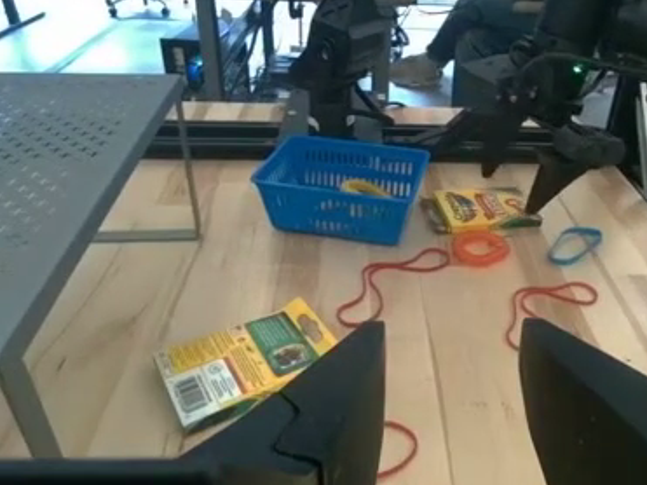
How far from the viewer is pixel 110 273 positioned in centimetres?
51.8

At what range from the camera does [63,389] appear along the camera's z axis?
1.339 ft

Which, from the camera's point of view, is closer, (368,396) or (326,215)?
(368,396)

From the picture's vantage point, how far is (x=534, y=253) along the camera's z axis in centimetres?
52.1

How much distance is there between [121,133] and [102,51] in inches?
143.09

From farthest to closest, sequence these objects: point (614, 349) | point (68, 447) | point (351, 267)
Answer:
point (351, 267)
point (614, 349)
point (68, 447)

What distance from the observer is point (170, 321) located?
462mm

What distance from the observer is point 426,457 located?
0.343m

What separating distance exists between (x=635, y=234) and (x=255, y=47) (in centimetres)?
261.3

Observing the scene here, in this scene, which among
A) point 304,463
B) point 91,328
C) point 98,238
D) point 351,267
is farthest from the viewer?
point 98,238

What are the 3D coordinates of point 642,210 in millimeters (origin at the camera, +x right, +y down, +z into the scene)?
(353, -36, 580)

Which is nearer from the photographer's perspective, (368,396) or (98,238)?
(368,396)

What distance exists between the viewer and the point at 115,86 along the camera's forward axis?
0.454m

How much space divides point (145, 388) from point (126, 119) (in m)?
0.181

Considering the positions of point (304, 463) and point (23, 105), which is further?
point (23, 105)

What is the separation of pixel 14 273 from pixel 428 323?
288 mm

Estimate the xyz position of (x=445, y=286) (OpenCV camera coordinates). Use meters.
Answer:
(0.107, 0.039, 0.483)

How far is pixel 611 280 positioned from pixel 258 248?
32.6cm

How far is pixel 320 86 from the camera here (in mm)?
643

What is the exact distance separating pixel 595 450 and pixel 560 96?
45.1 cm

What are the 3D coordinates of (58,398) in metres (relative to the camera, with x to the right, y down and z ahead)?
(-0.173, 0.104, 0.402)

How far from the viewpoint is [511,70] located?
45.3 centimetres

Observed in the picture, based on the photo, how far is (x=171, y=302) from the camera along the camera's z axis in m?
0.482
